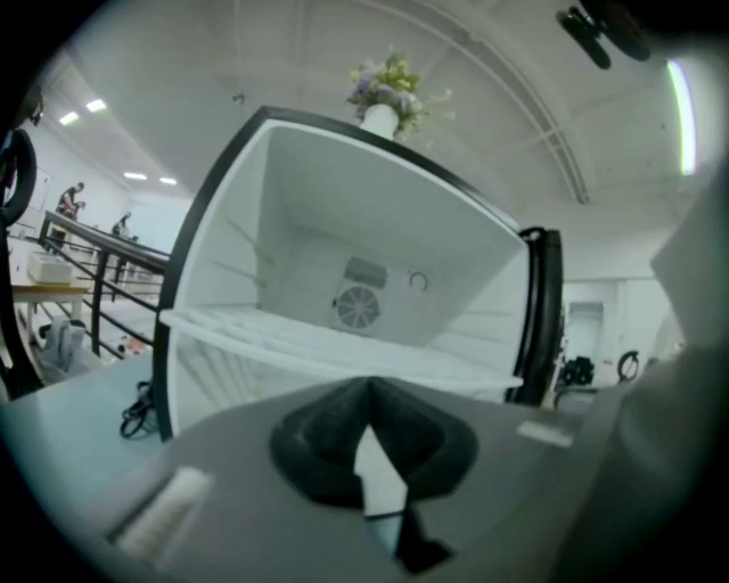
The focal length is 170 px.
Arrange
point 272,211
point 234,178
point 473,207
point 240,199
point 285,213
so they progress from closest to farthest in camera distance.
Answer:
point 234,178, point 240,199, point 473,207, point 272,211, point 285,213

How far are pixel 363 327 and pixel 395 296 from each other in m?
0.093

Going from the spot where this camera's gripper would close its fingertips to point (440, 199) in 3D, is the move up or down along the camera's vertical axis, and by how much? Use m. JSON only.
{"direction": "up", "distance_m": 0.160}

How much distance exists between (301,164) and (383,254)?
0.231 m

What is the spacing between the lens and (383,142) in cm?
14.3

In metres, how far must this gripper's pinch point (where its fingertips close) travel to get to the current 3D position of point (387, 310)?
0.246

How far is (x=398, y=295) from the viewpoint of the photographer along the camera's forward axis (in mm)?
361

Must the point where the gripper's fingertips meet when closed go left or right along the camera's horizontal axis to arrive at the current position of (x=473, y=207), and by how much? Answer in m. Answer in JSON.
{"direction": "right", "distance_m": 0.118}

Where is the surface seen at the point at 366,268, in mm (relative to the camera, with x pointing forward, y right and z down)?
(346, 1, -47)

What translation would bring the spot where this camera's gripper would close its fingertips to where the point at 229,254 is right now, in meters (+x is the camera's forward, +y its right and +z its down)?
(0.034, -0.145, -0.091)

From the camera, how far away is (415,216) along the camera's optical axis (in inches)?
8.55

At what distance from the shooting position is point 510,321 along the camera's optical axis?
0.197 meters

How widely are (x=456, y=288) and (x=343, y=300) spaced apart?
223 mm

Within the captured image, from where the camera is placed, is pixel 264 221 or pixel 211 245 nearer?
pixel 211 245

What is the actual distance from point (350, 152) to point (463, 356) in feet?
1.078

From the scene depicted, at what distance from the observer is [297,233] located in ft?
1.025

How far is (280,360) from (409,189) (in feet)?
0.674

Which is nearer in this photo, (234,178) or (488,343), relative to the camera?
(234,178)

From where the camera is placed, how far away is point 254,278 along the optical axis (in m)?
0.218

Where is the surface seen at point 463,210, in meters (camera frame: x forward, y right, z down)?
(0.180, 0.117, -0.098)

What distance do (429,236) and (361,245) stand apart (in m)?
0.141

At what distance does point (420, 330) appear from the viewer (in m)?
0.367

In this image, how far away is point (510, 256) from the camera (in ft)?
0.706

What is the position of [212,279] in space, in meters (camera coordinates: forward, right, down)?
(0.126, -0.140, -0.011)

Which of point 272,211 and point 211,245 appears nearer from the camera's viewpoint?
point 211,245

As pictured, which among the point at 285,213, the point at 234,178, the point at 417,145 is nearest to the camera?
the point at 234,178

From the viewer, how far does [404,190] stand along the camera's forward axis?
17.8cm
